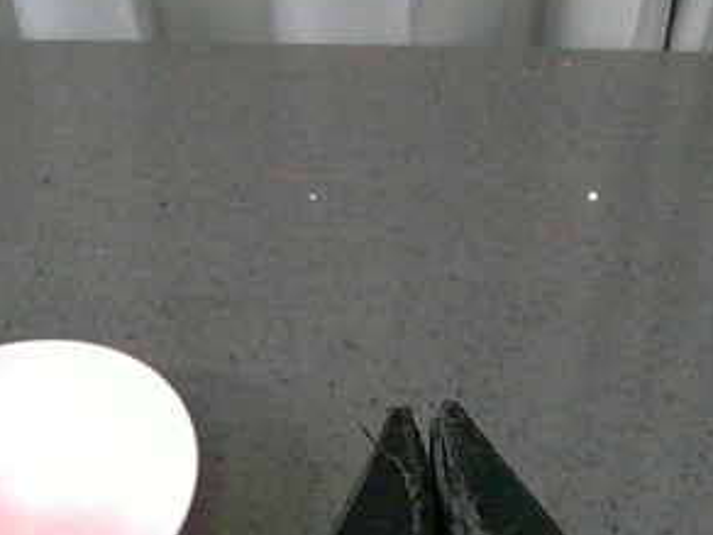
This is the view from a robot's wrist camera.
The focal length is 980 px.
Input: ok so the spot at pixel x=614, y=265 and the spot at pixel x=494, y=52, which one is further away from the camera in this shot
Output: the spot at pixel x=494, y=52
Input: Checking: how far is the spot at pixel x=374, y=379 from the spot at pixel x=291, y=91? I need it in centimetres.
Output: approx. 25.0 centimeters
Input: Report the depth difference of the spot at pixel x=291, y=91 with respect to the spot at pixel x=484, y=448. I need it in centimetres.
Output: approx. 50.0 centimeters
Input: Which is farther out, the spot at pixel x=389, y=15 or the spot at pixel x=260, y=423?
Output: the spot at pixel x=389, y=15
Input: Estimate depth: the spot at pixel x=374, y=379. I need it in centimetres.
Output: approx. 40.1 centimeters
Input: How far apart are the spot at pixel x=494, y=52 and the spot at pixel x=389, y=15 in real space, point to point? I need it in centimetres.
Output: approx. 7.5 centimeters
